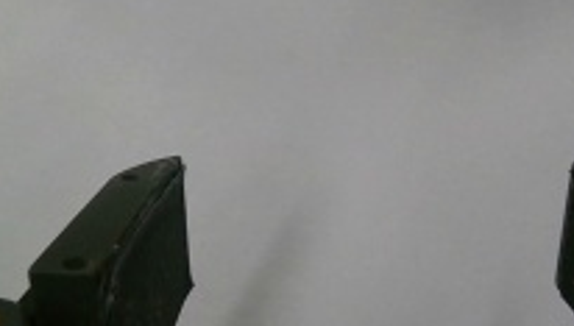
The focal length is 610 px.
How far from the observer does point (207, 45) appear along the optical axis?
7.76 inches

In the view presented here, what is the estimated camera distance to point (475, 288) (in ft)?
0.575

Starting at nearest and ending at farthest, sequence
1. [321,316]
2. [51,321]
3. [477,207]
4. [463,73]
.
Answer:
[51,321], [321,316], [477,207], [463,73]

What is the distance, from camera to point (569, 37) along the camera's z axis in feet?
0.732

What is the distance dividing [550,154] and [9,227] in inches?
6.60

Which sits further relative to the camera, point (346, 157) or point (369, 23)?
point (369, 23)

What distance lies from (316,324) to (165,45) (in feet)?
0.322

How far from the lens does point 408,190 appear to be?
0.186m

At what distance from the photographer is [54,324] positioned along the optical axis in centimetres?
7.1

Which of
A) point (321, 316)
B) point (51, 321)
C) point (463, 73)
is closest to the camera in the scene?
point (51, 321)

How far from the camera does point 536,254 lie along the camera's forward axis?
0.600ft

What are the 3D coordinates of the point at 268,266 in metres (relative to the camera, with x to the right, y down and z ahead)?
(-0.005, 0.029, 0.169)

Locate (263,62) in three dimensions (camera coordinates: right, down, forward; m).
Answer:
(-0.007, -0.032, 0.198)

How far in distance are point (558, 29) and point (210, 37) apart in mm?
129

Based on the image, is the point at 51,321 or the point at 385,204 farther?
the point at 385,204

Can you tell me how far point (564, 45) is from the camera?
0.724ft

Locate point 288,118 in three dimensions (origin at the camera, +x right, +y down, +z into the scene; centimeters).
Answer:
(0.1, -1.4, 19.0)

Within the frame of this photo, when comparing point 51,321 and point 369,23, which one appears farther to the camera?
point 369,23

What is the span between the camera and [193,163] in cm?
17.9

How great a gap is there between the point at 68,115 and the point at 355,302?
0.099 meters

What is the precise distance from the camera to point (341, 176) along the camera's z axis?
0.605ft

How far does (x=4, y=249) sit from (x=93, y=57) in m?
0.064
